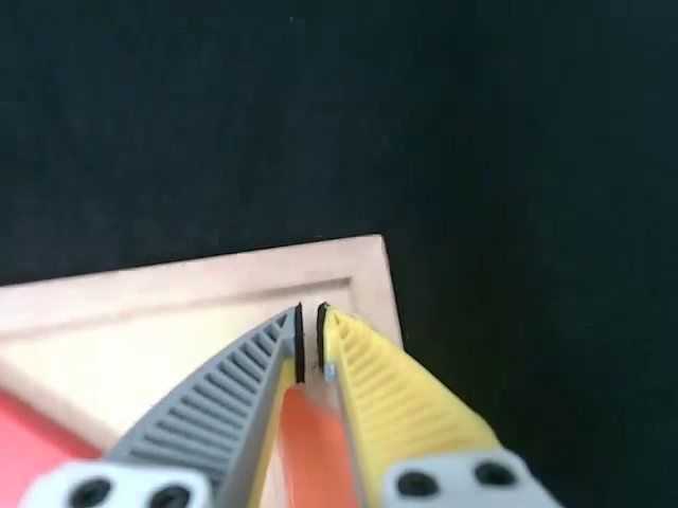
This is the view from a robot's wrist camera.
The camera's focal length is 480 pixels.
the tray at 212,270 depth from viewpoint - 121 millimeters.
the spot at 446,489 distance from viewpoint - 72 millimeters.
nearer the camera, the spot at 510,197 or the spot at 130,438 - The spot at 130,438.
camera depth of the spot at 359,47 - 133 millimeters.
the spot at 221,470 to the tray at 212,270 straight line - 54 millimeters.
camera distance difference the spot at 458,323 vs the spot at 362,363 - 26 millimeters.
the spot at 362,363 distance from the spot at 359,47 - 85 millimeters.
